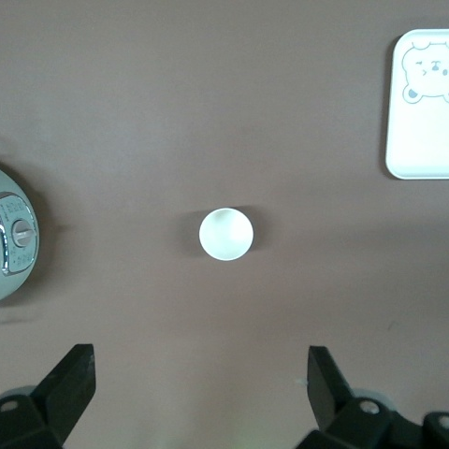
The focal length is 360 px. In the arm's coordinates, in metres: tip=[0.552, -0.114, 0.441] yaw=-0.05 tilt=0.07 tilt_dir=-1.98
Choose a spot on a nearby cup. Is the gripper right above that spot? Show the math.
Nearby cup: at (225, 235)
Going straight down, the gripper lands at: (222, 234)
Gap right in the picture ≈ 0.005 m
Gap up in the picture ≈ -0.002 m
Picture right, in the arm's axes = (cos(yaw), sin(yaw)) = (cos(-0.05), sin(-0.05)) = (0.999, -0.050)
Picture up, in the arm's axes = (-sin(yaw), cos(yaw)) = (0.050, 0.999)
Move = gap right * picture right + gap up * picture up = 0.005 * (0.999, -0.050) + (-0.002) * (0.050, 0.999) = (0.005, -0.002) m
Goal = tip + move = (0.552, -0.114) + (0.005, -0.002) = (0.557, -0.116) m
Distance to move = sqrt(0.005^2 + (-0.002)^2) = 0.005 m
Lined up (within 0.02 m)? 0.005 < 0.02, so yes
